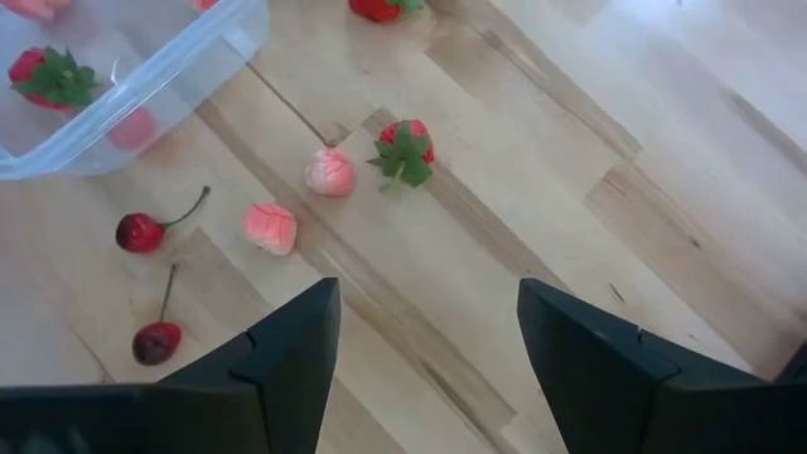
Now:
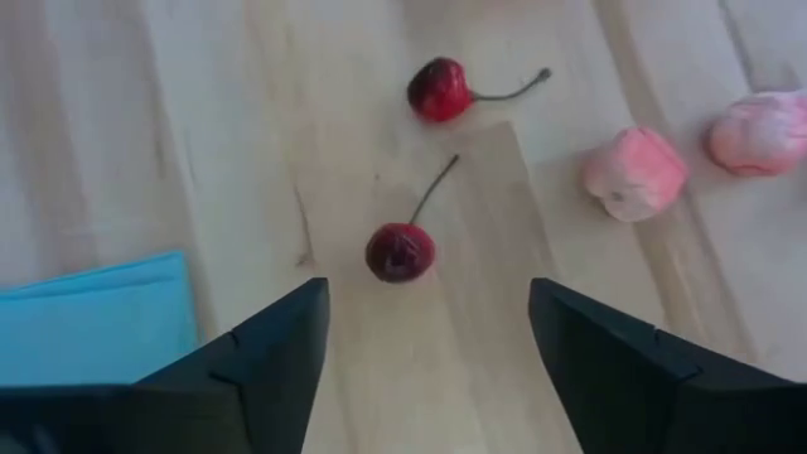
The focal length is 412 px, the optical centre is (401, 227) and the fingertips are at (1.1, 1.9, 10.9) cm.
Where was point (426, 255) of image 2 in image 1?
[173, 337]
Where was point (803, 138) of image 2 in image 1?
[335, 171]
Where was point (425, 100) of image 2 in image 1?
[129, 244]
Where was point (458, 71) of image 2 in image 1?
[143, 218]
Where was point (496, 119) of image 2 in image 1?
[191, 229]
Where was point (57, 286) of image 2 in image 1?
out of view
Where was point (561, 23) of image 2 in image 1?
[203, 154]
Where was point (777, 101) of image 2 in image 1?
[317, 157]
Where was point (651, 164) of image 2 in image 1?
[264, 222]
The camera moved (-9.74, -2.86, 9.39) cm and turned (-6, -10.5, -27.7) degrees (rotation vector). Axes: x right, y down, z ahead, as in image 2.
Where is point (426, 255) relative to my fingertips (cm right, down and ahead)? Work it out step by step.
In image 1: (173, 337)
Lens distortion: small
With the camera's turn undone = (173, 337) rotated by (6, 10.5, 27.7) degrees = (250, 196)
Parallax in x = 250 − 426 = -176 px
Pixels from centre = 250 − 401 = -151 px
Depth = (focal length × move right − pixels from centre × move ahead) / parallax = (412 × (-9.74) − (-151) × 9.39) / (-176) = (-4012.88 − (-1417.89)) / (-176) = -2594.99 / (-176) = 14.7 cm
Right of the camera = (x − centre x) × depth / focal length = (426 − 401) × 14.7 / 412 = 0.9 cm
Down from the camera = (y − centre y) × depth / focal length = (255 − 227) × 14.7 / 412 = 1.0 cm
From the fingertips = (right, down, depth) − fingertips = (0.9, 1.0, 14.7) − (1.1, 1.9, 10.9) = (-0.2, -0.9, 3.8) cm
Is that point where the fingertips would close? no
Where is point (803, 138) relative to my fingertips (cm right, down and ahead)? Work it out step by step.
In image 1: (335, 171)
Lens distortion: small
With the camera's turn undone = (335, 171) rotated by (6, 10.5, 27.7) degrees = (452, 121)
Parallax in x = 452 − 803 = -351 px
Pixels from centre = 452 − 401 = 51 px
Depth = (focal length × move right − pixels from centre × move ahead) / parallax = (412 × (-9.74) − 51 × 9.39) / (-351) = (-4012.88 − 478.89) / (-351) = -4491.77 / (-351) = 12.8 cm
Right of the camera ≈ 12.7 cm
Down from the camera ≈ -2.8 cm
From the fingertips = (right, down, depth) − fingertips = (12.7, -2.8, 12.8) − (1.1, 1.9, 10.9) = (11.6, -4.7, 1.9) cm
Is that point where the fingertips would close? no
